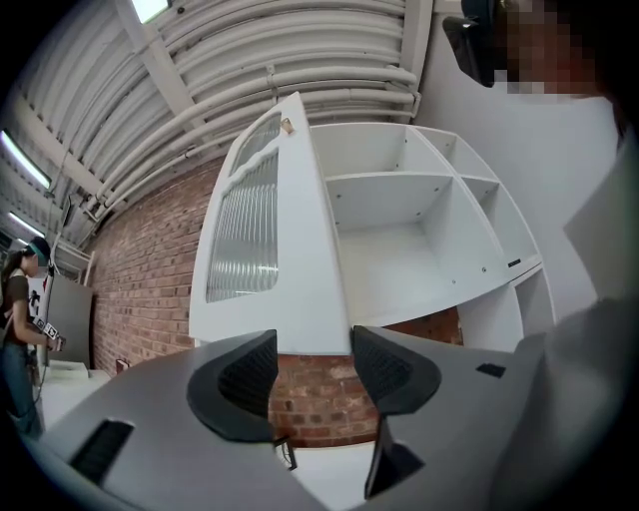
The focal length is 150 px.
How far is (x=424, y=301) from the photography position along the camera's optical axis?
1.425 feet

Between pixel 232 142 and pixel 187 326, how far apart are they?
4.412 ft

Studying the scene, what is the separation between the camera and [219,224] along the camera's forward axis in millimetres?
220

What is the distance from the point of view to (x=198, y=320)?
170 mm

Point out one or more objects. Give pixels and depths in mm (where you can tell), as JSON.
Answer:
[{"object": "ribbed glass panel", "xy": [246, 231]}, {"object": "open shelves", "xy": [399, 231], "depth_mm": 534}, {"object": "small knob", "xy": [286, 126]}, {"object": "white cabinet door", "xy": [299, 279]}]

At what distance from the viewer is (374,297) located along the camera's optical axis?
1.498 feet

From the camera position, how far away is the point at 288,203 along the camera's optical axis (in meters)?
0.140

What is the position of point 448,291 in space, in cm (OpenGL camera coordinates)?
(45.7, -12.6, -41.9)

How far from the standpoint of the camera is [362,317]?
439mm

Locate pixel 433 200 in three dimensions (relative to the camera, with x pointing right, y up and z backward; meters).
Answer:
(0.394, 0.189, -0.419)

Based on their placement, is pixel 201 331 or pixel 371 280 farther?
pixel 371 280

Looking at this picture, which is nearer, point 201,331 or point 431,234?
point 201,331

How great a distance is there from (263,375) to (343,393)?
537 millimetres

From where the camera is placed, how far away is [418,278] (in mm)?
462

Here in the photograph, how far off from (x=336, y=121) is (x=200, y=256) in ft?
4.435

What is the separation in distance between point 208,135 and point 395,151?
133.3 centimetres

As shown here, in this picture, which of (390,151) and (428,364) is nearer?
(428,364)

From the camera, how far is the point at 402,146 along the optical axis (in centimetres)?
51.1
